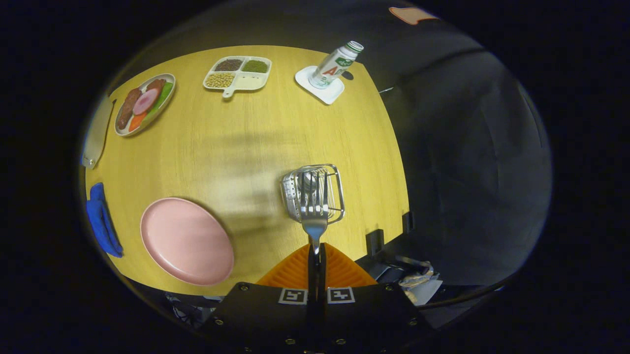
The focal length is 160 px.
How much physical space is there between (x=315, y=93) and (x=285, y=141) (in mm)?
185

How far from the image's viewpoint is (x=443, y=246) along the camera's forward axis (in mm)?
627

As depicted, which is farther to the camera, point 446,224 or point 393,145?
point 446,224

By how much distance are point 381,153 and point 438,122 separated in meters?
0.367

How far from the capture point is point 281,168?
0.314 m

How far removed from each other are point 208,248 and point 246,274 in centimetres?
10.1

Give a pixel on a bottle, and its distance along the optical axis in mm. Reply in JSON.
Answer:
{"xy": [336, 64], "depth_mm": 285}

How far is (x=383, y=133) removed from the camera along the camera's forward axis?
1.533ft

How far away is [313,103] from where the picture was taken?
36.8cm

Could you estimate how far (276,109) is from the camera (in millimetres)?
324

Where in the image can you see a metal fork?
(314, 216)

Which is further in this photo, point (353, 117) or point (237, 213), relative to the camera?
point (353, 117)

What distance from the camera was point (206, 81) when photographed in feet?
0.748

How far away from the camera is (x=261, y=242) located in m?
0.277

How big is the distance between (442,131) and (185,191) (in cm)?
85.6

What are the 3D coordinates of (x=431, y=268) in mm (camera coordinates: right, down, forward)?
(796, 725, 715)

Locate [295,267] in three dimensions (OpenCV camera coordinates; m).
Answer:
(-0.018, 0.073, 0.096)

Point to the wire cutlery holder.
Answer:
(330, 194)

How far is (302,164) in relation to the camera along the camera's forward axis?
0.334 metres

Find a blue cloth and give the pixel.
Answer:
(102, 219)

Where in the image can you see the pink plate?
(186, 240)

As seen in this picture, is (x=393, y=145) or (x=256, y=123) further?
(x=393, y=145)

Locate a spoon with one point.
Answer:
(307,182)
